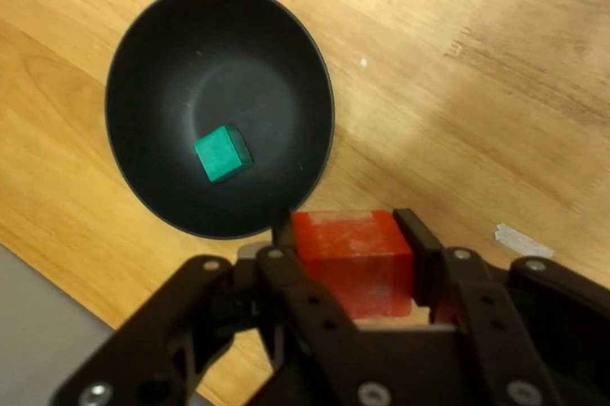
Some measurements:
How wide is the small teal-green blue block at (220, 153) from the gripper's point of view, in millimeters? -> Approx. 38 millimeters
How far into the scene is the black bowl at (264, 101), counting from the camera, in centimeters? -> Approx. 33.6 centimeters
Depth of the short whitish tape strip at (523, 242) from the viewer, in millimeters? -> Approx. 301 millimeters
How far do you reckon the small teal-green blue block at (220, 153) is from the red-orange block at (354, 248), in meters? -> Approx. 0.207 meters
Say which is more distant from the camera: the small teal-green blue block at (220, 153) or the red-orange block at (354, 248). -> The small teal-green blue block
